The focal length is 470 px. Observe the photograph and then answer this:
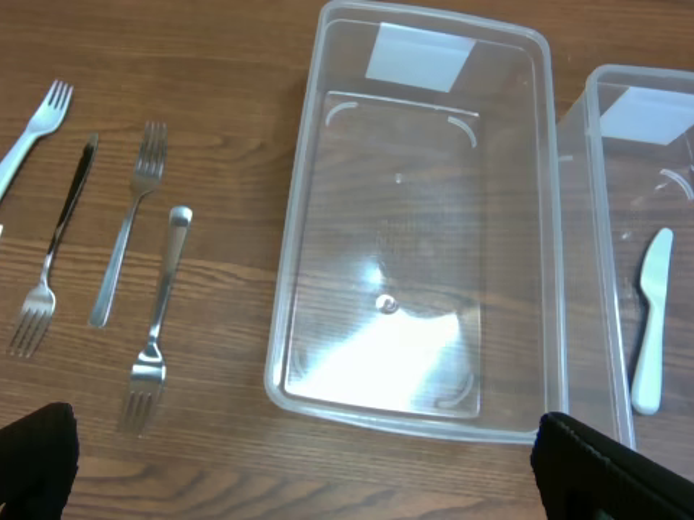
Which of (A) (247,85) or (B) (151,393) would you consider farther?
(A) (247,85)

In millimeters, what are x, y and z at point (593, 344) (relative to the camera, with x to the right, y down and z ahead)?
(171, 59, 341)

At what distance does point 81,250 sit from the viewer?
14.62 inches

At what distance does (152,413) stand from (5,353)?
0.407 feet

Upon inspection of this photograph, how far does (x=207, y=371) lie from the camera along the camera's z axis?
1.171ft

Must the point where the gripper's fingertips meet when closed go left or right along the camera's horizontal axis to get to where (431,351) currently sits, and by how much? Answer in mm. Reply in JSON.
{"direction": "right", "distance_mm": 77}

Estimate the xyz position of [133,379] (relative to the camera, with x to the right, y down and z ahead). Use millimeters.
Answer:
(-163, 91, 346)

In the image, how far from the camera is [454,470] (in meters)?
0.36

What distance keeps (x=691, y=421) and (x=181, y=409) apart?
0.41 meters

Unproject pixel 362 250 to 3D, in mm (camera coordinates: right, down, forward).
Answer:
(12, -8, 411)

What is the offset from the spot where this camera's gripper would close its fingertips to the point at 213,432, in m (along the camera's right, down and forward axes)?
(-0.092, 0.095, 0.248)

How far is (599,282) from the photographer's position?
13.17 inches

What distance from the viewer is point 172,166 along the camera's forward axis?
0.41 m

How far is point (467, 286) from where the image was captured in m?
0.41

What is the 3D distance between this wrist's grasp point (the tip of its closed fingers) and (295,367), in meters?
0.28

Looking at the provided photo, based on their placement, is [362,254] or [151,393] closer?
[151,393]

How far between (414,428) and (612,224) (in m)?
0.30

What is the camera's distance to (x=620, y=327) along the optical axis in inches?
16.58

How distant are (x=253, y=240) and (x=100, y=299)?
133mm

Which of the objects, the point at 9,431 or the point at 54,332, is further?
the point at 54,332

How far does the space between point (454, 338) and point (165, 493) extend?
0.25 metres

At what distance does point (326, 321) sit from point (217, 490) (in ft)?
0.49

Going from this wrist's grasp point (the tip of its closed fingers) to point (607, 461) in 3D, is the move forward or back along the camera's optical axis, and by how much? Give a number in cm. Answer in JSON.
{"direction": "back", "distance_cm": 1.8}

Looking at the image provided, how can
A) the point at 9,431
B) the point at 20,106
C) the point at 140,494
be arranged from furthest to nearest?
1. the point at 20,106
2. the point at 140,494
3. the point at 9,431

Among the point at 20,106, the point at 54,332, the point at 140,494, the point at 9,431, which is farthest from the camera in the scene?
the point at 20,106

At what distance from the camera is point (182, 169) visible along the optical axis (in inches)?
16.13

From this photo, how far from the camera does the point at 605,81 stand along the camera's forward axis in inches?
15.42
